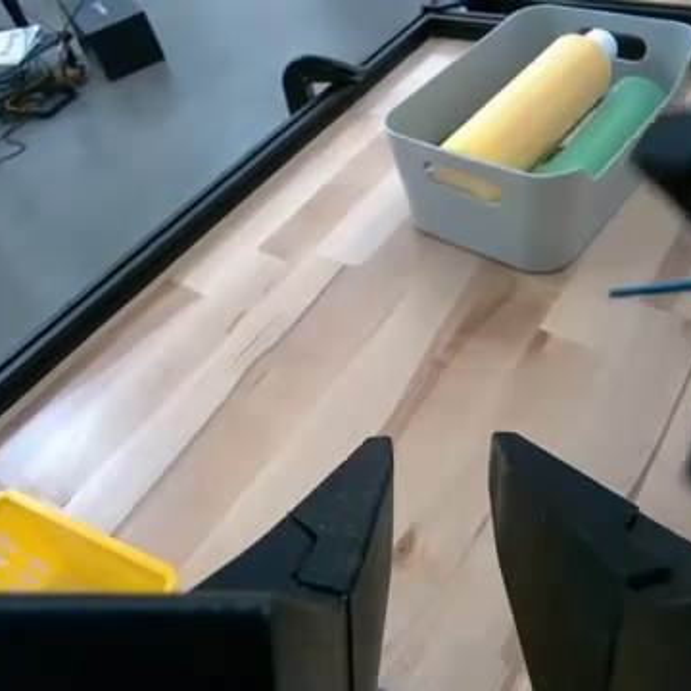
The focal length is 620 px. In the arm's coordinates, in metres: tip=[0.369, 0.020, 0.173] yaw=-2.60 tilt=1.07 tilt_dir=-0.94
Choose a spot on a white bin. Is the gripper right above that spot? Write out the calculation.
White bin: at (528, 229)
Spot straight below the gripper: below the picture
Error right in the picture ≈ 0.052 m
Error up in the picture ≈ 0.242 m
Picture right, in the arm's axes = (cos(yaw), sin(yaw)) = (cos(-2.60), sin(-2.60)) = (-0.857, -0.516)
Picture up, in the arm's axes = (-sin(yaw), cos(yaw)) = (0.516, -0.857)
Move = error right × picture right + error up × picture up = 0.052 × (-0.857, -0.516) + 0.242 × (0.516, -0.857) = (0.080, -0.234) m
Target = tip + move = (0.369, 0.020) + (0.080, -0.234) = (0.449, -0.214) m
Distance to move = √(0.080² + (-0.234)²) = 0.247 m
Lined up (within 0.02 m)? 0.247 ≥ 0.02, so no
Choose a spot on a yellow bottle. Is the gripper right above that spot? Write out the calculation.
Yellow bottle: at (528, 116)
Spot straight below the gripper: below the picture
Error right in the picture ≈ 0.062 m
Error up in the picture ≈ 0.311 m
Picture right, in the arm's axes = (cos(yaw), sin(yaw)) = (cos(-2.60), sin(-2.60)) = (-0.857, -0.516)
Picture up, in the arm's axes = (-sin(yaw), cos(yaw)) = (0.516, -0.857)
Move = error right × picture right + error up × picture up = 0.062 × (-0.857, -0.516) + 0.311 × (0.516, -0.857) = (0.107, -0.299) m
Target = tip + move = (0.369, 0.020) + (0.107, -0.299) = (0.476, -0.279) m
Distance to move = √(0.107² + (-0.299)²) = 0.318 m
Lined up (within 0.02 m)? 0.318 ≥ 0.02, so no
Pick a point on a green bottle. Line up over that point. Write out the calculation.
Green bottle: at (594, 144)
Spot straight below the gripper: below the picture
Error right in the picture ≈ 0.103 m
Error up in the picture ≈ 0.305 m
Picture right, in the arm's axes = (cos(yaw), sin(yaw)) = (cos(-2.60), sin(-2.60)) = (-0.857, -0.516)
Picture up, in the arm's axes = (-sin(yaw), cos(yaw)) = (0.516, -0.857)
Move = error right × picture right + error up × picture up = 0.103 × (-0.857, -0.516) + 0.305 × (0.516, -0.857) = (0.069, -0.315) m
Target = tip + move = (0.369, 0.020) + (0.069, -0.315) = (0.438, -0.295) m
Distance to move = √(0.069² + (-0.315)²) = 0.322 m
Lined up before moving (within 0.02 m)? 0.322 ≥ 0.02, so no
